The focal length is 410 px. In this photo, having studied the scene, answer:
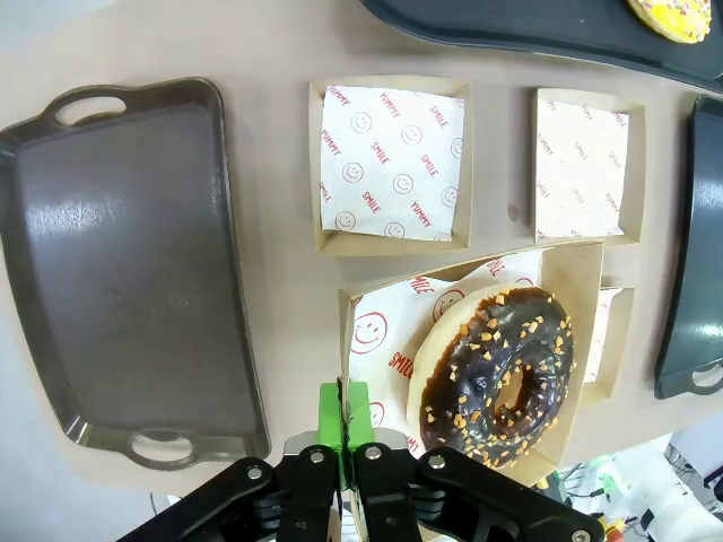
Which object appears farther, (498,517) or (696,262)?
(696,262)

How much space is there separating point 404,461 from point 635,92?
0.447 metres

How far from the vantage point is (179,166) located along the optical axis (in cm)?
33.8

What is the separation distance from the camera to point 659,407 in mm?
470

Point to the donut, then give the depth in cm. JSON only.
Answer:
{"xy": [497, 373], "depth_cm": 16.4}

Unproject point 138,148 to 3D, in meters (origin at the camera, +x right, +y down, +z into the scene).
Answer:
(-0.200, -0.121, 0.330)

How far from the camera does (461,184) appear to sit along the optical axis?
1.162 ft

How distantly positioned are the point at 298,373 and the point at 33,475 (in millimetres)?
2102

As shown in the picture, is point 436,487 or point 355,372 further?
point 355,372

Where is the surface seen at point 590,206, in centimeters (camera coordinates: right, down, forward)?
(24.1, -7.5, 36.6)

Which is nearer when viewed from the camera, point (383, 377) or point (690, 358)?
point (383, 377)

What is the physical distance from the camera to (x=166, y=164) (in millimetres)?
337

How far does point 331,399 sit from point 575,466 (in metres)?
0.778

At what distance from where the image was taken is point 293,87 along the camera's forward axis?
12.85 inches

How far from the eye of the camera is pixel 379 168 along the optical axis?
35.1 cm

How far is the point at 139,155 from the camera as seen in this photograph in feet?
1.089

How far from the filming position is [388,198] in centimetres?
35.9

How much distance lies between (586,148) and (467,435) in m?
0.327
